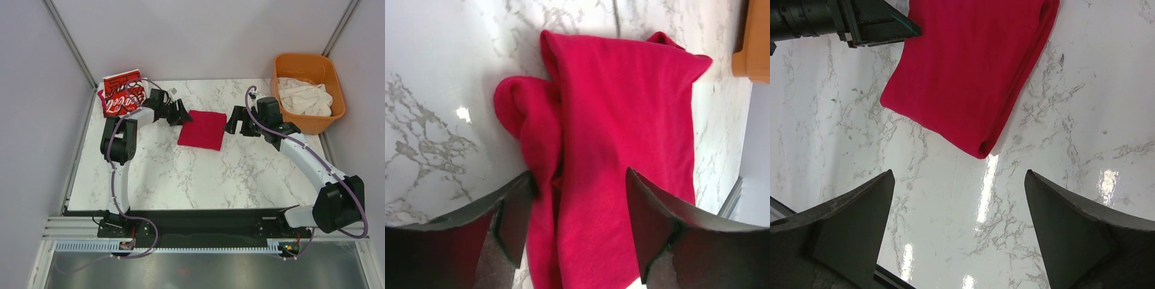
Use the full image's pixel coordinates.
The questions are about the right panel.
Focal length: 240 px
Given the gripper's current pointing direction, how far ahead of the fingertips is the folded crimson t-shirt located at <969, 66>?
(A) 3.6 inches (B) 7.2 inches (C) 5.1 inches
(B)
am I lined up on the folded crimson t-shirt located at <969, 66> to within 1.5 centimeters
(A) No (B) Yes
(A)
